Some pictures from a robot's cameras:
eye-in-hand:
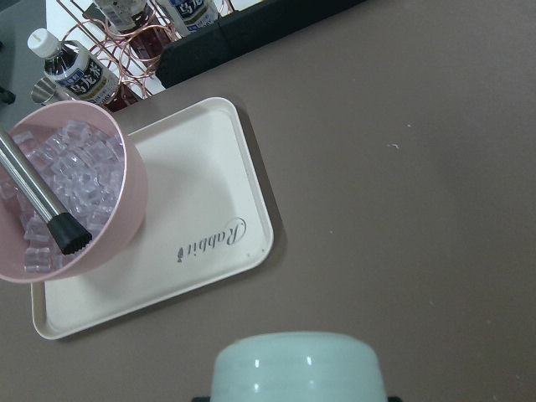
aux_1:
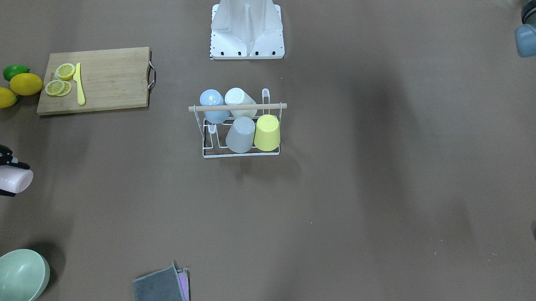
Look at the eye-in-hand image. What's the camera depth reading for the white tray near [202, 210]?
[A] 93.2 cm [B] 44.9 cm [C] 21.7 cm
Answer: [B]
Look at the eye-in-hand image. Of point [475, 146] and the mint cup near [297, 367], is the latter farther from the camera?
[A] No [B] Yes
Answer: [A]
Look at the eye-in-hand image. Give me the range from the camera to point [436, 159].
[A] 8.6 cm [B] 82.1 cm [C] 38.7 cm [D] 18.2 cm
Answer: [C]
